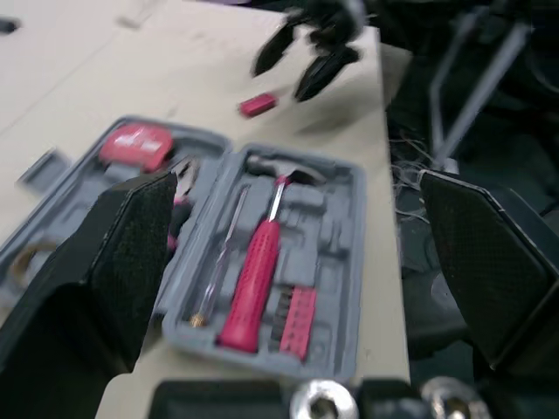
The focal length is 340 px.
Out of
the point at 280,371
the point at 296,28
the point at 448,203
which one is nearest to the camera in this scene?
the point at 448,203

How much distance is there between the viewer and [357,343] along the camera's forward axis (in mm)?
223

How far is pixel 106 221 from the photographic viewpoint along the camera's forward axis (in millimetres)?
64

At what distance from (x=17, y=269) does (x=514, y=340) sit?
0.277 m

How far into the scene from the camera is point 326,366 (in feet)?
0.686

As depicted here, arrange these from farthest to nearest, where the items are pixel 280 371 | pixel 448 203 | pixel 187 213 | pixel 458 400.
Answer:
pixel 187 213 > pixel 280 371 > pixel 448 203 > pixel 458 400

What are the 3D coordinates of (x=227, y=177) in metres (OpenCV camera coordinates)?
(-0.047, -0.028, 0.302)

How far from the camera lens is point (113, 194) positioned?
0.071 metres

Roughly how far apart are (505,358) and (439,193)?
0.132 feet

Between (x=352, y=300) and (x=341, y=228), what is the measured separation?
0.067 m

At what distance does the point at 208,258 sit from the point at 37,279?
198mm

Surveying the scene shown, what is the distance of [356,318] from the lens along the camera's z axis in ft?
0.753

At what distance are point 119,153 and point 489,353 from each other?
311 mm

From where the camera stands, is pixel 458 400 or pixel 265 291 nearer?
pixel 458 400

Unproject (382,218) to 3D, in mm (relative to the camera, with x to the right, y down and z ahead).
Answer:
(92, 8, 311)

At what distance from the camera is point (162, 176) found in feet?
0.297

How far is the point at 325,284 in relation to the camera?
24.5 cm

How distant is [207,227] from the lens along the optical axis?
26.6cm

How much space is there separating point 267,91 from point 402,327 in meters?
0.341

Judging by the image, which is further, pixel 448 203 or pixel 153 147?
pixel 153 147

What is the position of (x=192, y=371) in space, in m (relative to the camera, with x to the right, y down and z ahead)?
(-0.053, 0.098, 0.206)

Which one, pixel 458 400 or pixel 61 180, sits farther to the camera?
pixel 61 180

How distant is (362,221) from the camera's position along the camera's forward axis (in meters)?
0.286
